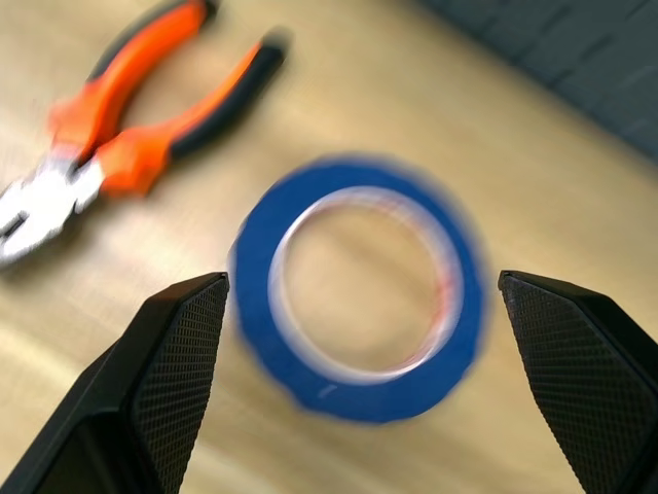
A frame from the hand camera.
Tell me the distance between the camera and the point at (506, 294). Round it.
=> Maybe 4 inches.
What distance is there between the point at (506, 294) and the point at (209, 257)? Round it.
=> The distance is about 4 inches.
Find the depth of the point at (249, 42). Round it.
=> About 8 inches from the camera.
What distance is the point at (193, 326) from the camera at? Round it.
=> It's 3 inches away.
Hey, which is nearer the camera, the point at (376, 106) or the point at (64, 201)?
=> Looks like the point at (64, 201).
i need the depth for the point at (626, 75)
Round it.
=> Approximately 8 inches.
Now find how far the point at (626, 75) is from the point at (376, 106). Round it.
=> About 5 inches apart.
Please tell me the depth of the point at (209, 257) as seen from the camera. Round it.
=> Approximately 7 inches.
